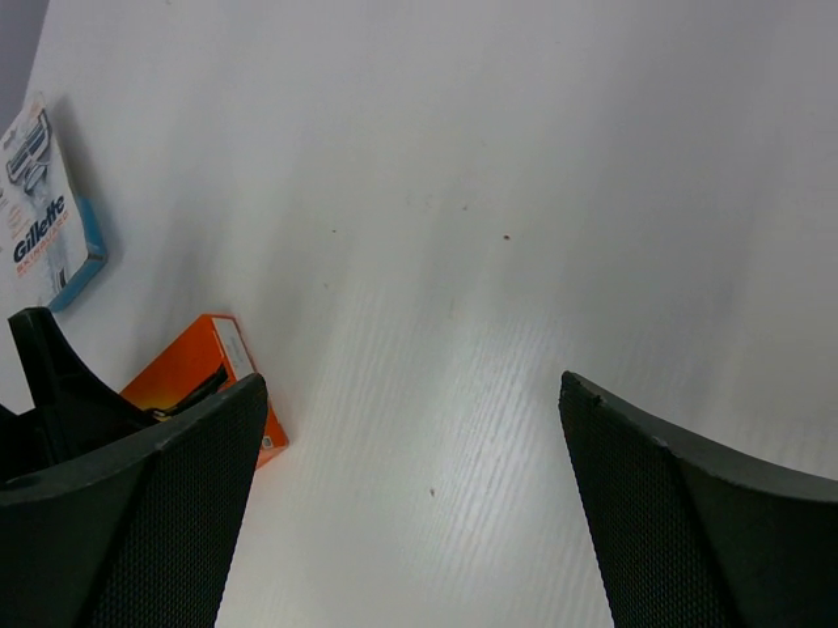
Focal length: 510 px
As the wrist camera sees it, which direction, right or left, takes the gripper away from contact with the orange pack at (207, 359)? right
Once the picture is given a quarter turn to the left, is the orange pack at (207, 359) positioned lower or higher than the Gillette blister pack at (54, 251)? higher
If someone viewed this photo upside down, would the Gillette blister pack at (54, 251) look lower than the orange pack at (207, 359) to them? yes
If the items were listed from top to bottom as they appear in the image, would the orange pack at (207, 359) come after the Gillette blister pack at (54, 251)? yes
